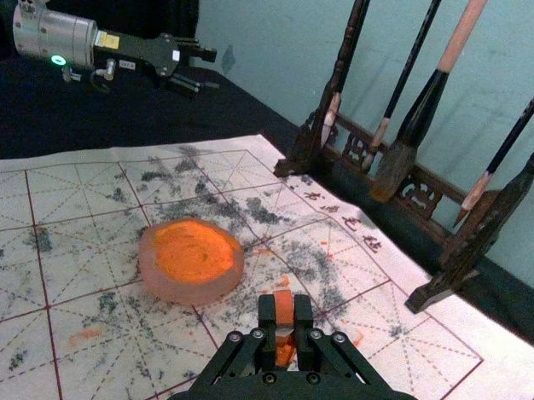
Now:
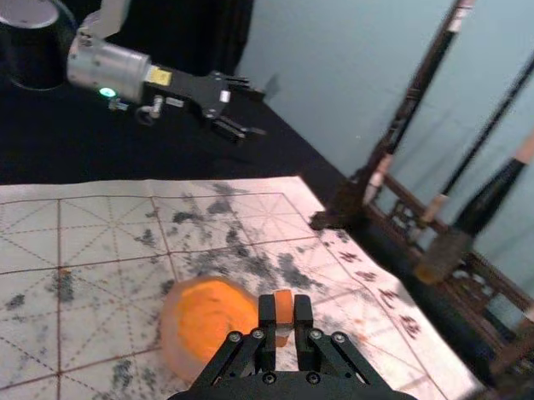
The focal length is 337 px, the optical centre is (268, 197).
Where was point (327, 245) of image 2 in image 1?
[293, 188]
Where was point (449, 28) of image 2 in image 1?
out of view
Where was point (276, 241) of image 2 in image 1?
[244, 189]
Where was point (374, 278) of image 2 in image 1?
[338, 209]
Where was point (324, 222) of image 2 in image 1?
[287, 168]
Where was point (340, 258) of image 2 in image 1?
[305, 197]
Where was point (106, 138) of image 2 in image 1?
[65, 116]
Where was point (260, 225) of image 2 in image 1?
[227, 177]
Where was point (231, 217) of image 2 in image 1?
[198, 172]
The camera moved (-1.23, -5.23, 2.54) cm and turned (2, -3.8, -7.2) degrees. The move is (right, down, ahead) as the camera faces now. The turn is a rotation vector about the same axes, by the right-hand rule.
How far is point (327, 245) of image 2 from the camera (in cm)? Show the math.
Match in image 1: (293, 188)
Lens distortion: small
Corrected for the turn = (293, 188) rotated by (-2, 3.8, 7.2) degrees = (316, 204)
Shift in y = 204 - 245 = -41 px
Pixels from centre = 204 - 197 = 7 px
Depth = (focal length * move down - pixels from centre * move ahead) / shift = (337 * (-5.23) - 7 * 2.54) / (-41) = (-1762.51 - 17.78) / (-41) = -1780.29 / (-41) = 43.4 cm
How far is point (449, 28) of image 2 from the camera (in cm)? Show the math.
Match in image 1: out of view, so can't triangulate
Depth ~ 31.1 cm
